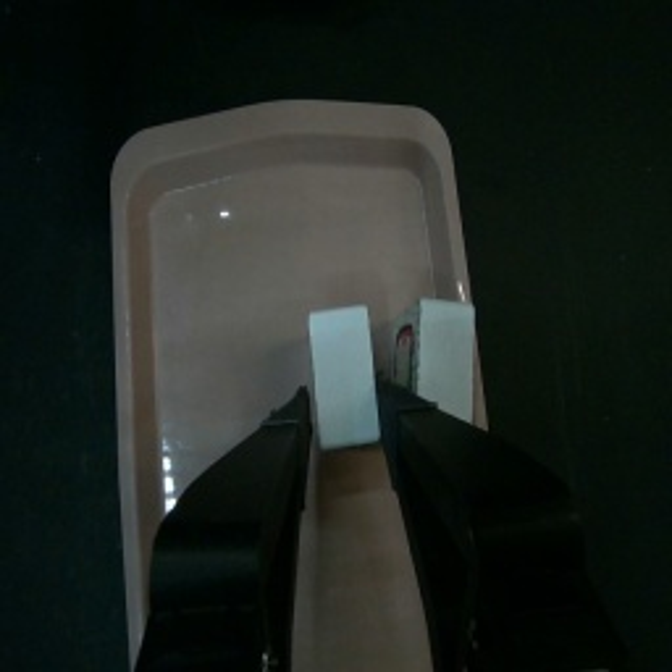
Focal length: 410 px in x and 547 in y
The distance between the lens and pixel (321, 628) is 155 mm.
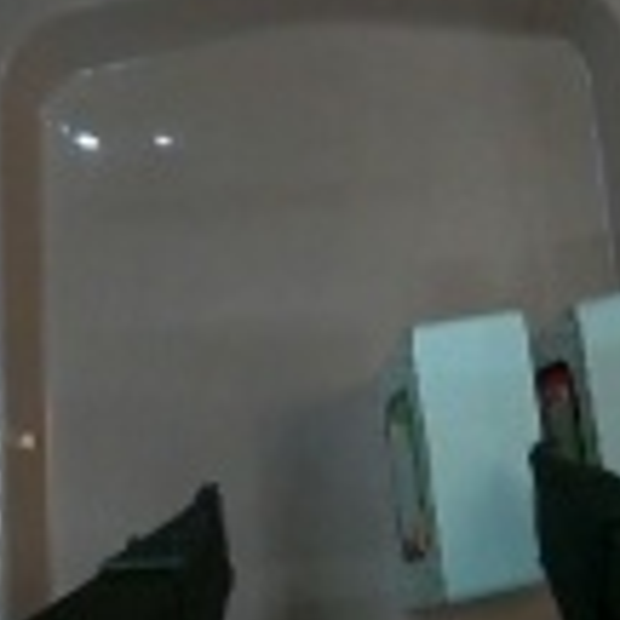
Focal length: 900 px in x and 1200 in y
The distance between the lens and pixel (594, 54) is 183 mm.
